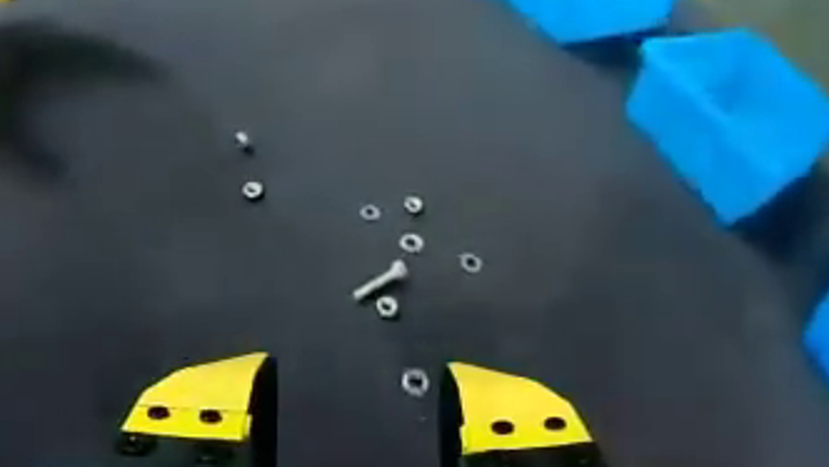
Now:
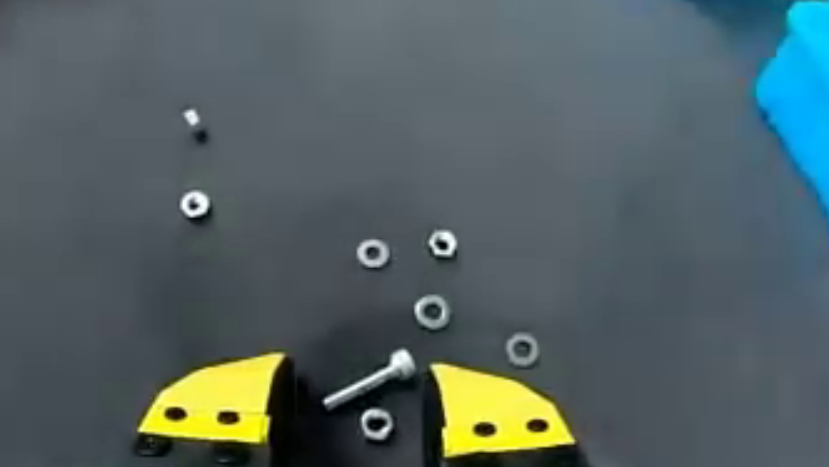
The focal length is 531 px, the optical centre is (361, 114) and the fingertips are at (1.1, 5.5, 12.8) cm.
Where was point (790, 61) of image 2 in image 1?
[649, 85]
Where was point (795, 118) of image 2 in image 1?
[660, 127]
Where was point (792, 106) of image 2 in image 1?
[657, 118]
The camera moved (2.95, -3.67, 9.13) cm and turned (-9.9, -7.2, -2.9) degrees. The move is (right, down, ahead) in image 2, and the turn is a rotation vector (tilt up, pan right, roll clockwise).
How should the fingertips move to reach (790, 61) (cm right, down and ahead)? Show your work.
In image 1: (649, 85)
Lens distortion: too large to triangulate
Estimated depth ≈ 17.9 cm
Right of the camera ≈ 19.2 cm
Down from the camera ≈ -2.4 cm
From the fingertips = (right, down, depth) − fingertips = (19.2, -2.4, 17.9) − (1.1, 5.5, 12.8) = (18.1, -7.9, 5.1) cm
Between the fingers? no
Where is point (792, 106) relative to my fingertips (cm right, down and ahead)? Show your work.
In image 1: (657, 118)
Lens distortion: too large to triangulate
Estimated depth ≈ 18.2 cm
Right of the camera ≈ 19.6 cm
Down from the camera ≈ -0.4 cm
From the fingertips = (right, down, depth) − fingertips = (19.6, -0.4, 18.2) − (1.1, 5.5, 12.8) = (18.5, -5.9, 5.4) cm
Between the fingers? no
